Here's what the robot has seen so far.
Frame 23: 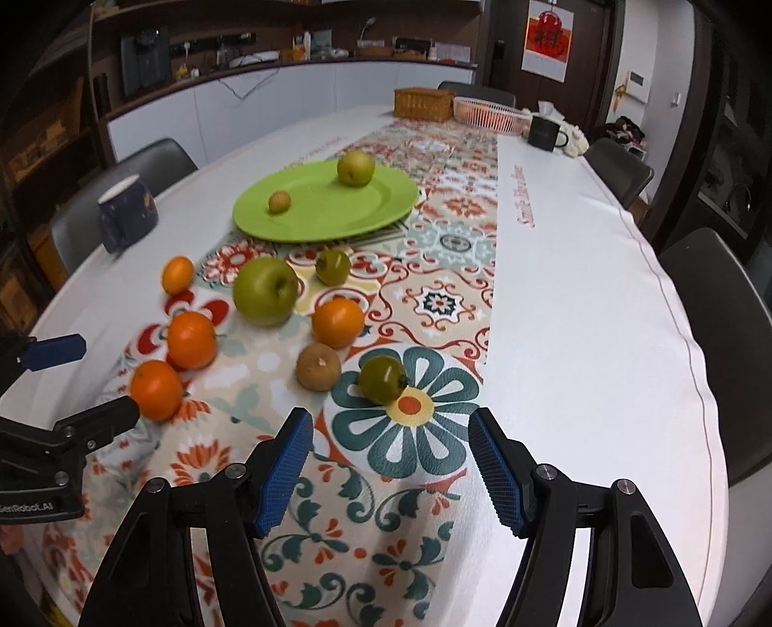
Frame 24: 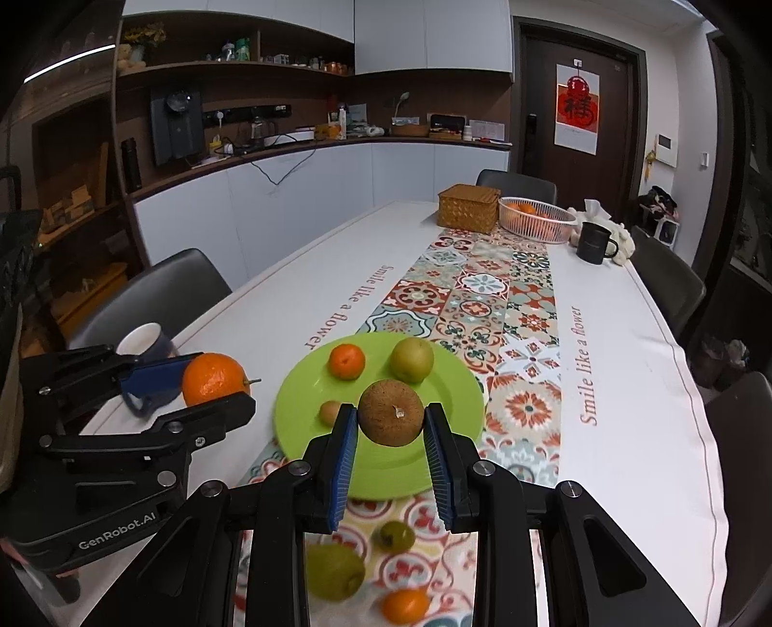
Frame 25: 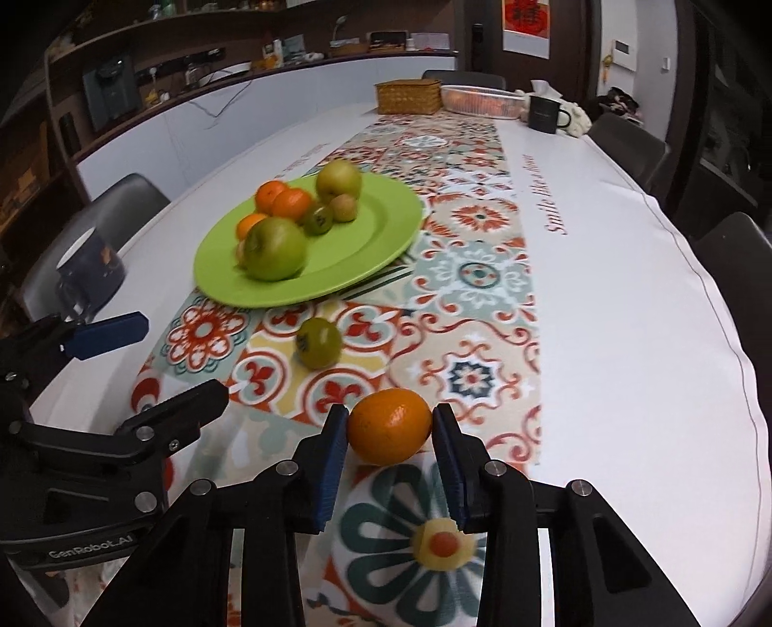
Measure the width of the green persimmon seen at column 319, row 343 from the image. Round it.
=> Around 1 inch
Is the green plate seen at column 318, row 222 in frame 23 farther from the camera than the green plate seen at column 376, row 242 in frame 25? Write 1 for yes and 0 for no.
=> 1
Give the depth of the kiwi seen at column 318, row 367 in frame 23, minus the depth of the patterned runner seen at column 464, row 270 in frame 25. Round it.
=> -2 inches
